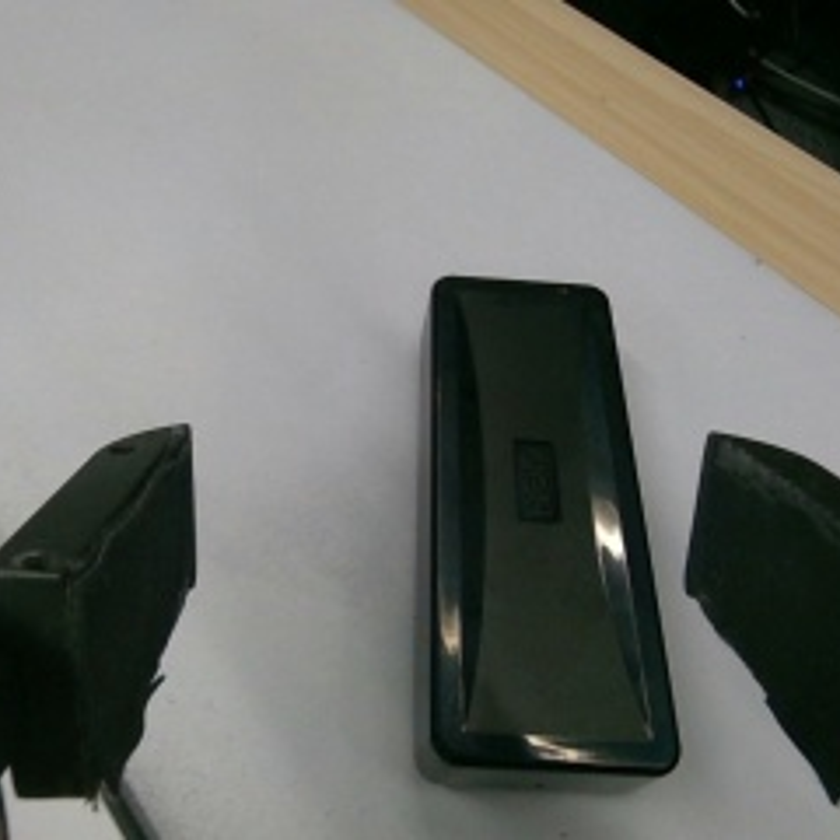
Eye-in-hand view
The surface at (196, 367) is 0.000 m above the table.
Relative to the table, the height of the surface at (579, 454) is 0.028 m.
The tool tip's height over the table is 0.083 m.
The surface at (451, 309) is 0.029 m above the table.
